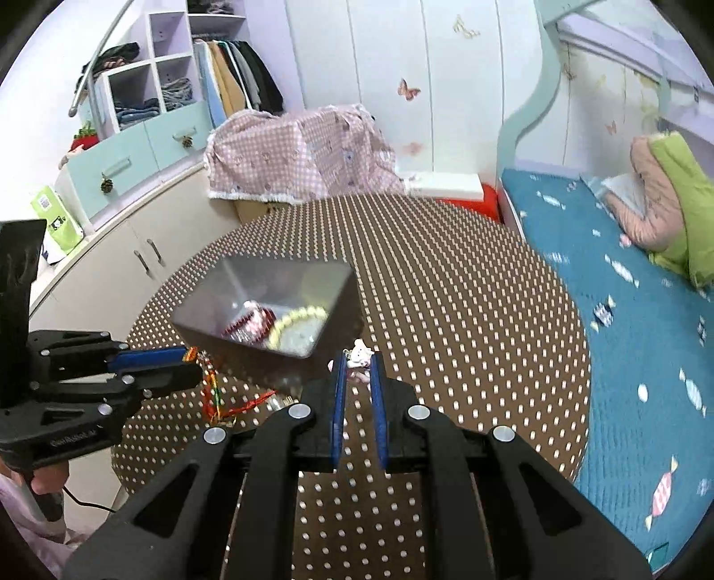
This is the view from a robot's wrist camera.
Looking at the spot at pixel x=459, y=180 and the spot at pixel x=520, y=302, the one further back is the spot at pixel x=459, y=180.
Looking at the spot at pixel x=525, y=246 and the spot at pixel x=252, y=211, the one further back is the spot at pixel x=252, y=211.
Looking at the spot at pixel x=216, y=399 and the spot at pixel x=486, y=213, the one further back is the spot at pixel x=486, y=213.
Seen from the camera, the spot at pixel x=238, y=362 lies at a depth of 19.5 cm.
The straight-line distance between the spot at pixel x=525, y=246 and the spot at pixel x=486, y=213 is 102.7 cm.
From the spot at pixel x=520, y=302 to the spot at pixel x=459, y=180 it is 128.5 cm.
